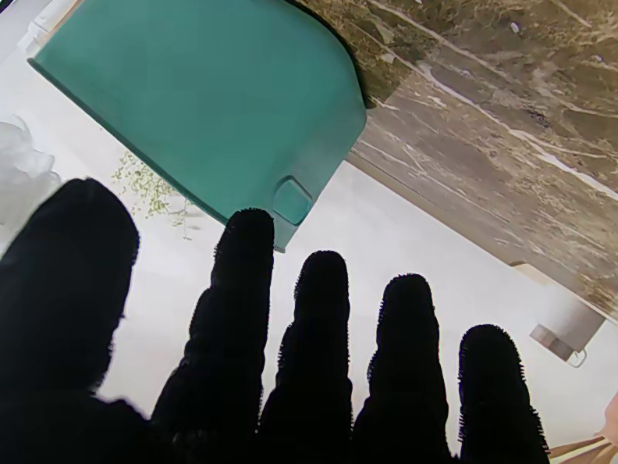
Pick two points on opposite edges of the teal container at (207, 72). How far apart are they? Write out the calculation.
Actual size ≈ 14.3 cm
Edge pixels: (148, 165), (285, 1)
Size in pixels = √((285 - 148)² + (165 - 1)²) = 214 px
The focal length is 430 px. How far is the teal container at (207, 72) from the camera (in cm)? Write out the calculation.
Depth = focal length × actual size / size in pixels = 430 × 14.3 / 214 = 28.7 cm
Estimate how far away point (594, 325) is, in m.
0.502
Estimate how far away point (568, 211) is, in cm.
29.3
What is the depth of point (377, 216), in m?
0.624
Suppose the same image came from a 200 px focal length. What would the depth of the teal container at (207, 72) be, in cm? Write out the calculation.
Depth = focal length × actual size / size in pixels = 200 × 14.3 / 214 = 13.4 cm
